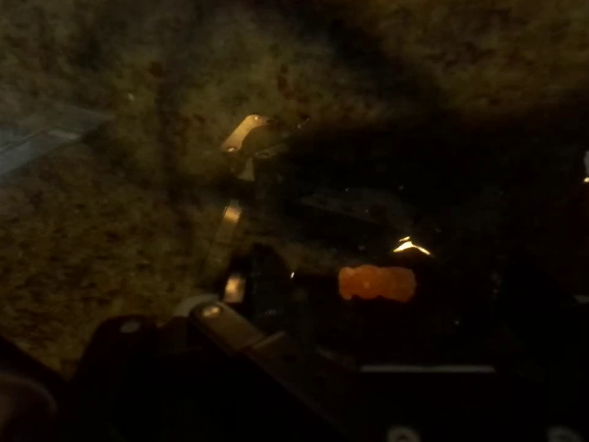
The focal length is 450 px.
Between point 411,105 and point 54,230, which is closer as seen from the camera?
point 411,105

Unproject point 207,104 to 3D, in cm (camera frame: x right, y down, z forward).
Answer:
(-3.0, -4.0, 15.3)

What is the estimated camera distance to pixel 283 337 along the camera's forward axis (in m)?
0.098

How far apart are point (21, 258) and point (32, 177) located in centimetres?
3.8

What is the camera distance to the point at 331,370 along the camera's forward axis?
0.289 feet

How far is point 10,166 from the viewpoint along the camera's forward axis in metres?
0.166

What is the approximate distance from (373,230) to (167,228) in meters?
0.079

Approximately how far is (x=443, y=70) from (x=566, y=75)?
3.7cm

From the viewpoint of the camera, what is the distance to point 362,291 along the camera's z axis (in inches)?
7.21

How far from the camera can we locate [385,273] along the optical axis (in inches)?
7.03

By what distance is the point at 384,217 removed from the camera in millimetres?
168

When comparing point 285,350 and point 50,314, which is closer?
point 285,350

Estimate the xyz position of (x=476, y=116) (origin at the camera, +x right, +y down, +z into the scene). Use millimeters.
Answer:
(59, -34, 148)

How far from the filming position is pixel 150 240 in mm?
178

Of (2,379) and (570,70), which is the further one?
(2,379)

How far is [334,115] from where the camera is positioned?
0.500 feet

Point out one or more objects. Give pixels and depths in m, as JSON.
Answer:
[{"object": "stone desk", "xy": [82, 239], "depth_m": 0.179}]

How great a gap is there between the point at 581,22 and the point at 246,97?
0.104m
